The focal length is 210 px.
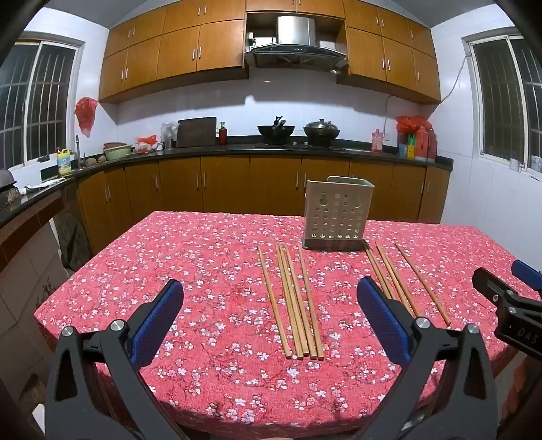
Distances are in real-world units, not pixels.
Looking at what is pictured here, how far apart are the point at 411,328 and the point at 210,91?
7.459 ft

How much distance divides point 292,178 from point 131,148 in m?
1.80

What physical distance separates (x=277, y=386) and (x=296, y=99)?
214.1 cm

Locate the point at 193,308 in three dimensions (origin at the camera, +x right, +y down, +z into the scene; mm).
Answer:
(-107, 124, 260)

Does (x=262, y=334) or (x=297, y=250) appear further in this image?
(x=297, y=250)

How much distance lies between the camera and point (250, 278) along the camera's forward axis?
336mm

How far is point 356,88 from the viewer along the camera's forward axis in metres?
1.73

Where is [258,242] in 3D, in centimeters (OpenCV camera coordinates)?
(-2.5, 4.8, 45.0)

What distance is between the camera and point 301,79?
1723 millimetres

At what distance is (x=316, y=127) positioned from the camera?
159.9 cm

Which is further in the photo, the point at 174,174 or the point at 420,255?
the point at 174,174

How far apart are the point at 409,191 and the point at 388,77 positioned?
108.1 cm

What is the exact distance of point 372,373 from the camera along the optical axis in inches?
6.44

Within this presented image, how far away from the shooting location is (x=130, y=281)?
0.964ft

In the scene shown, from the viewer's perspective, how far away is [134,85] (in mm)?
1372

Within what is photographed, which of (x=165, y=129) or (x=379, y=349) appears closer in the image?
(x=379, y=349)

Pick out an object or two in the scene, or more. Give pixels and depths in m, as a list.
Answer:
- perforated holder (335, 217): 0.398 m
- worktop (102, 288): 0.260 m

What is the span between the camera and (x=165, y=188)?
1549mm
